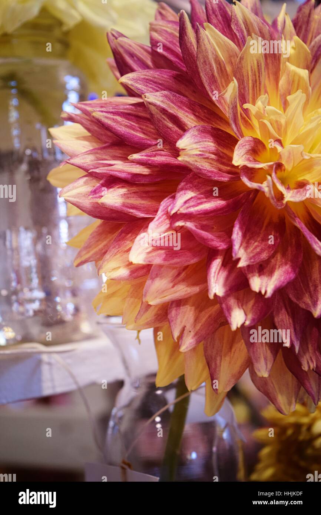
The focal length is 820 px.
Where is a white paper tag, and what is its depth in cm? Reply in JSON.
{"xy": [113, 474], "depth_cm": 35.6}
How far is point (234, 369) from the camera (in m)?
0.298
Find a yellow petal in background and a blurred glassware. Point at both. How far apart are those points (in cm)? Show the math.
Yellow petal in background: pixel (64, 175), depth ≈ 33.9 cm
Blurred glassware: pixel (151, 438), depth ≈ 35.9 cm
Difference in the image plane ≈ 11.9 cm
Depth difference = 35.9 − 33.9 = 2.0 cm
Total distance = √(difference in the image plane² + depth difference²) = √(11.9² + 2.0²) = 12.1 cm
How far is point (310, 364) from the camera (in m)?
0.288
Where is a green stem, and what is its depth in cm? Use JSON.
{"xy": [174, 433], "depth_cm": 34.2}
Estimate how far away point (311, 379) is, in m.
0.294
